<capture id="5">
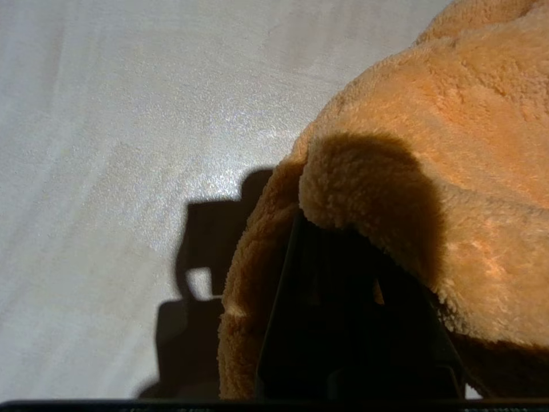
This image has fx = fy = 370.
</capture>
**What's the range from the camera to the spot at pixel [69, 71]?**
16.8 cm

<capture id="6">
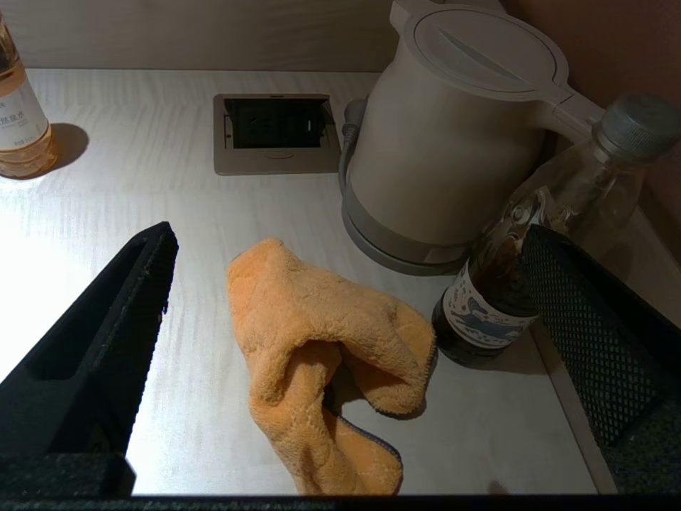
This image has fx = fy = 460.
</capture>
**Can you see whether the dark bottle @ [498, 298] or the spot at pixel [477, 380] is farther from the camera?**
the spot at pixel [477, 380]

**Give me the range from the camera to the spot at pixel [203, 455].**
31.3 cm

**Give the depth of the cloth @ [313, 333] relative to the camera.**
26.4 cm

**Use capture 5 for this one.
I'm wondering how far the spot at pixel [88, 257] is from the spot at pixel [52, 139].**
5.2 cm

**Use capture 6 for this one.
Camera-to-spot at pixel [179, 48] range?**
53.2 cm

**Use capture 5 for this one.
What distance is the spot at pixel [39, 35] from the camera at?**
16.8 cm

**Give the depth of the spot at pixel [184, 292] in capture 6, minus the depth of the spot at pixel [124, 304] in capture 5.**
21.7 cm

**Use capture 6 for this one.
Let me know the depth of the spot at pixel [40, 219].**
40.2 cm

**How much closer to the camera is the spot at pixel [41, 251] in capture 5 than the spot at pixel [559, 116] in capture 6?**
12.2 cm

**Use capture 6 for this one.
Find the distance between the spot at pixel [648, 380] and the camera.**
7.8 cm

